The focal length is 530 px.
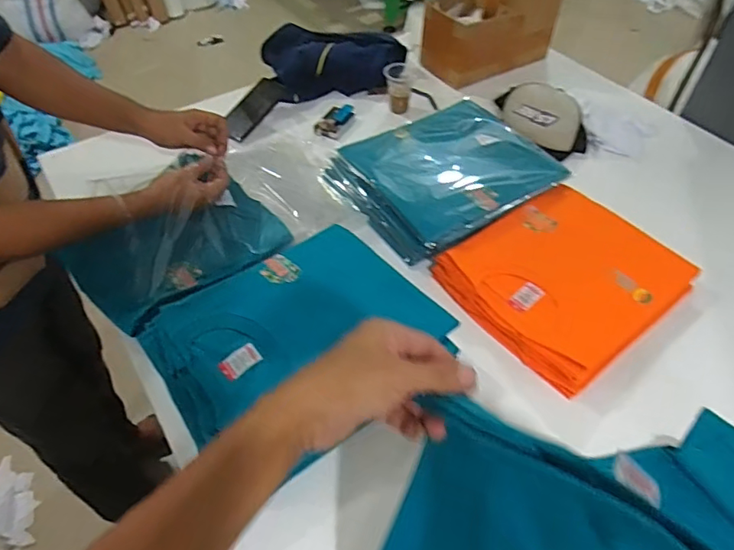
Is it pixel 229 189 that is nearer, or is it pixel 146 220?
pixel 146 220

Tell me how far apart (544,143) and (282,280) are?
0.634 metres

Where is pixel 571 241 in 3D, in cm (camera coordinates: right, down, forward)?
(34.7, -5.8, 89.7)

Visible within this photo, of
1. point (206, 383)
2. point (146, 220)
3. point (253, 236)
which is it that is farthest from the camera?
point (253, 236)

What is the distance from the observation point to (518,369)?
2.504 ft

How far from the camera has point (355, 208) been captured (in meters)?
0.960

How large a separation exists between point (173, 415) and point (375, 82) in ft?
2.839

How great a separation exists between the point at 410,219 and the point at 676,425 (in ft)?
1.603

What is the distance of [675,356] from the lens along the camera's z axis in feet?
2.590

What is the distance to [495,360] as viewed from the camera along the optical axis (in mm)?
770

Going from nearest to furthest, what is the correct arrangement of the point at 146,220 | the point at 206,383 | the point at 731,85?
the point at 206,383, the point at 146,220, the point at 731,85

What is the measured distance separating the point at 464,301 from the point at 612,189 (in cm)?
46.2

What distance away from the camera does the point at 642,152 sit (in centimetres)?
107.9

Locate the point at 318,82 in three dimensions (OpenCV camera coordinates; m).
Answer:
(-0.111, -0.440, 1.204)

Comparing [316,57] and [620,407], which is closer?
[620,407]

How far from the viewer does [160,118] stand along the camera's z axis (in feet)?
2.877

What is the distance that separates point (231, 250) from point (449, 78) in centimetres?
69.8

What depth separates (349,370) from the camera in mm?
346

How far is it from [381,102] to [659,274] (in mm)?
686

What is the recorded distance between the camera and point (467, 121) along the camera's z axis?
40.98 inches

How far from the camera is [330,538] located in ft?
2.060

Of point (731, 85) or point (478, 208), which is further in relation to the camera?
point (731, 85)

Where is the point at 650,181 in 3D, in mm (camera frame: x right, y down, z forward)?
(565, -187, 1053)
